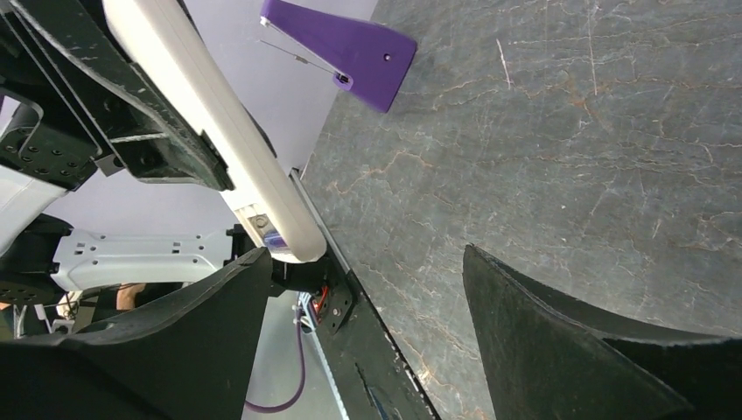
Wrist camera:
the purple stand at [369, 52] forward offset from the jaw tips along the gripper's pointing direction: 40cm
